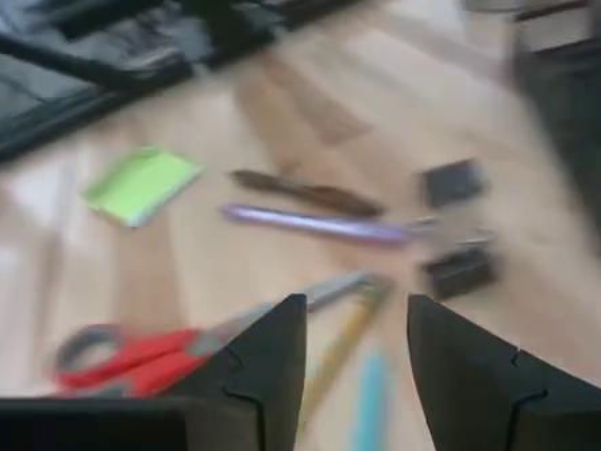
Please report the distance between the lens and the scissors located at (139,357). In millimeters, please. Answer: 231 mm
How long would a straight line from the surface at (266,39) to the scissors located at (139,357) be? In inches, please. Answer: 17.2 in
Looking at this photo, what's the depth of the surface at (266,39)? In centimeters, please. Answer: 54.8 cm
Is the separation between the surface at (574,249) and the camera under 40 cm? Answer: yes
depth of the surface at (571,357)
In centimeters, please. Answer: 16.9 cm
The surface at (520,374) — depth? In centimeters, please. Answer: 6.4 cm
